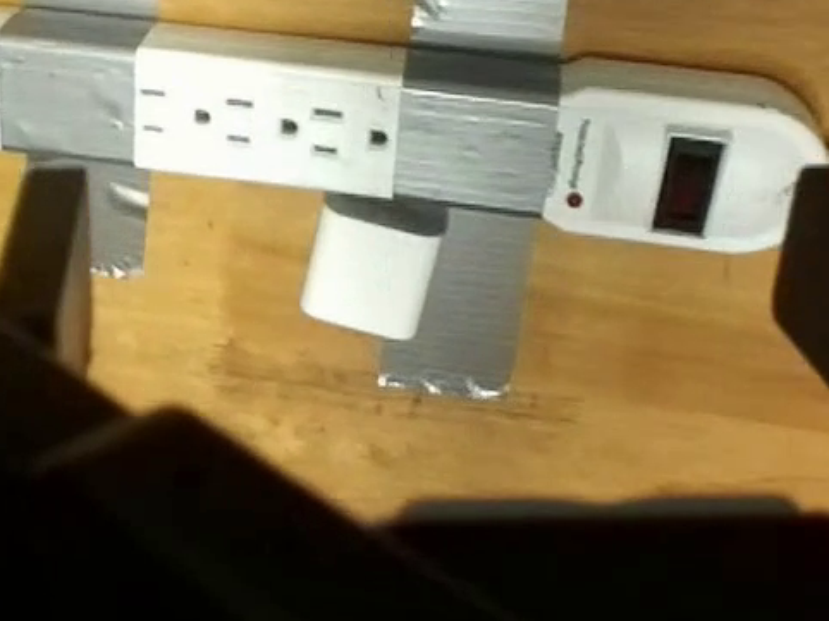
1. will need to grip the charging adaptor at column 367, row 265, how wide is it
4.0 centimetres.
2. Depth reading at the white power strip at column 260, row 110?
40.1 centimetres.
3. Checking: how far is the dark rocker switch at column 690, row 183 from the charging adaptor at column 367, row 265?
10.5 centimetres.
